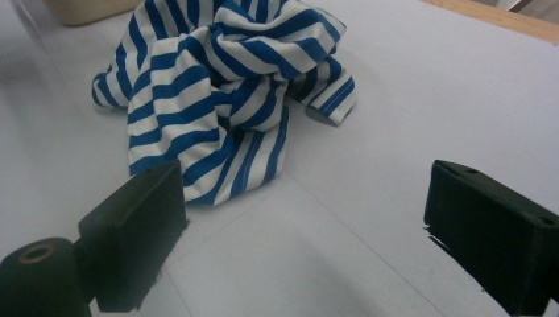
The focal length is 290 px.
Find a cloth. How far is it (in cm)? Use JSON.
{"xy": [218, 99], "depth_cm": 17.7}
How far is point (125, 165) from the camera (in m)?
0.207
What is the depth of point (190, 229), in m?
0.170
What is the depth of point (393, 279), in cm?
14.6
